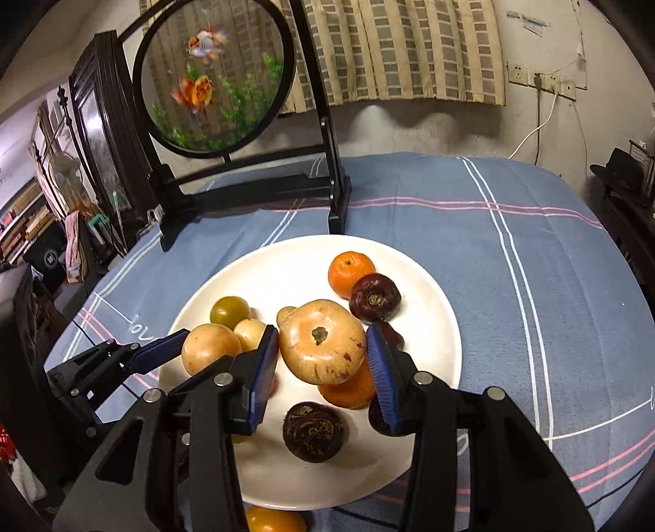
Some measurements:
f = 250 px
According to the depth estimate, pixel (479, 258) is 0.229 m from the camera.
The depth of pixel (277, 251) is 0.278 m.
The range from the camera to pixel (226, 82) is 0.269 m.
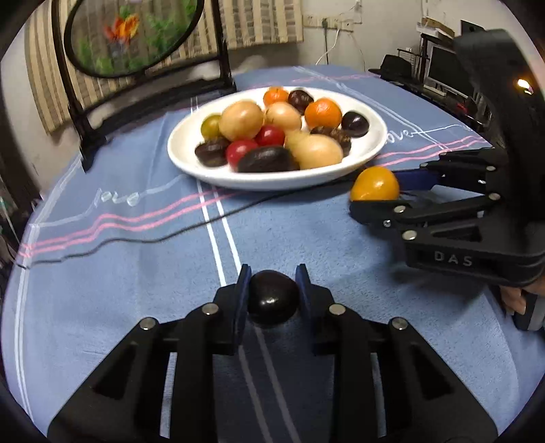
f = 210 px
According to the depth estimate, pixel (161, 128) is 0.309 m from the camera.
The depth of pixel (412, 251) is 0.083 m.
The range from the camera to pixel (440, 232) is 0.074 m.
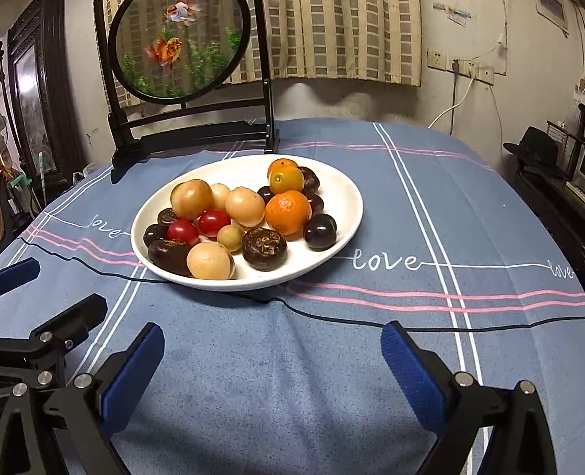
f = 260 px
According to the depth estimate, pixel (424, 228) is 0.263 m from the camera.
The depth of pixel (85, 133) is 1.160 m.
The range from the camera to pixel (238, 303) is 0.210 m.
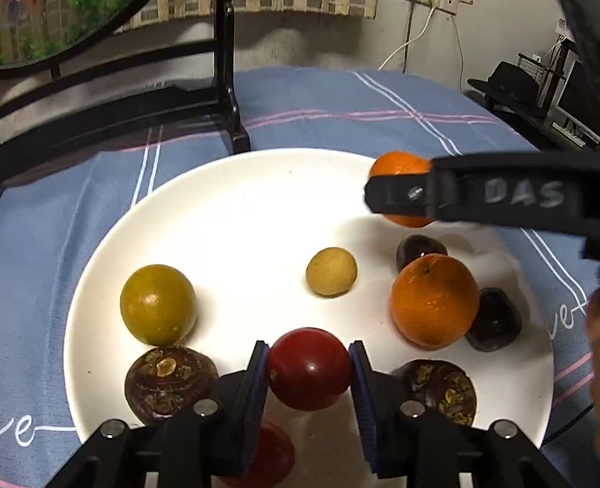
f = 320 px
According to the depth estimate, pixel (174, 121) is 0.287 m from the camera.
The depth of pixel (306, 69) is 0.450 m.
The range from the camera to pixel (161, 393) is 0.104 m.
